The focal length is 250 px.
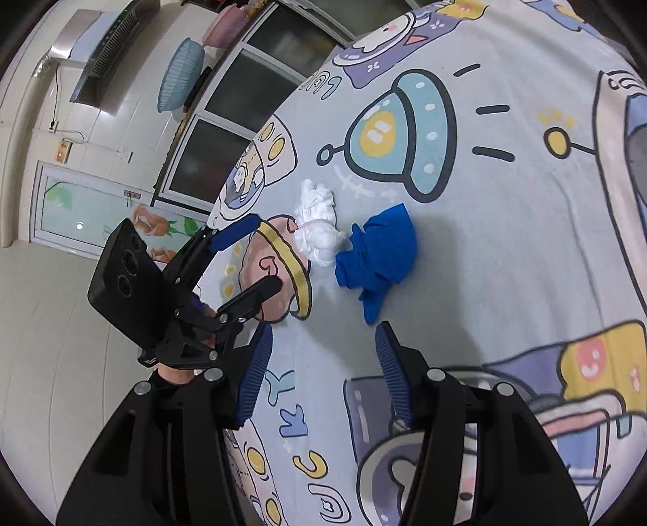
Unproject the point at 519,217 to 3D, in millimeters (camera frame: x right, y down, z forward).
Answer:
(125, -29, 121)

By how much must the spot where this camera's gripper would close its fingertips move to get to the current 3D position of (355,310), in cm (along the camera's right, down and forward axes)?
(2.5, 0.4, 7.7)

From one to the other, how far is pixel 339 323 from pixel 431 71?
27.3 cm

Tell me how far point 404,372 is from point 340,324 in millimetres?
134

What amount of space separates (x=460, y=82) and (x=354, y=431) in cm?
32.8

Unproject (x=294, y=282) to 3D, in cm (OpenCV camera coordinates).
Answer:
(-3.2, 2.1, 27.3)

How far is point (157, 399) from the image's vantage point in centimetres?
6.3

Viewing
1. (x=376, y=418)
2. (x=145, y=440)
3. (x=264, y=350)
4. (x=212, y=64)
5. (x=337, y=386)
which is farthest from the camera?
(x=212, y=64)

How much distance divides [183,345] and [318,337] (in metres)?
0.12

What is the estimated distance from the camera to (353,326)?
204 millimetres

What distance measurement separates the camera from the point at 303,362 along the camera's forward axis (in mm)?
237

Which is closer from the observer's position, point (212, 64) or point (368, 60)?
point (368, 60)

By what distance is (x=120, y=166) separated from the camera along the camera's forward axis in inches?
50.88

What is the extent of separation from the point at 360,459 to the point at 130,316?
0.718ft

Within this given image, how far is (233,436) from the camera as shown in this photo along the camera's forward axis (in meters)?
0.32

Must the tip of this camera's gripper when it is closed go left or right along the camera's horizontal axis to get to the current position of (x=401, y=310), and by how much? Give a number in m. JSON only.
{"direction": "right", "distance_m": 0.056}

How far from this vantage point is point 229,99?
1080 mm

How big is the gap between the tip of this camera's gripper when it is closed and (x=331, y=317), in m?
0.10

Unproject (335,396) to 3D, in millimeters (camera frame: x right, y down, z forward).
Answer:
(10, 119, 199)

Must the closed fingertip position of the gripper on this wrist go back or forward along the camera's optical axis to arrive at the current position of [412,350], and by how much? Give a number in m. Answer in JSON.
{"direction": "back", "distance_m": 0.035}

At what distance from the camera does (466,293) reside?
142 mm

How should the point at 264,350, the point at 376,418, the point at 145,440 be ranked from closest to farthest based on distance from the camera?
1. the point at 145,440
2. the point at 264,350
3. the point at 376,418

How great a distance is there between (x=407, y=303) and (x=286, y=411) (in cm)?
18.3

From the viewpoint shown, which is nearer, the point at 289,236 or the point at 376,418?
the point at 376,418

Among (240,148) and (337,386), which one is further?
(240,148)

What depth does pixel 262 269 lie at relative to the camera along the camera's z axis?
0.33 m

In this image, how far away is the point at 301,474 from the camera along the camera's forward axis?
20.0cm
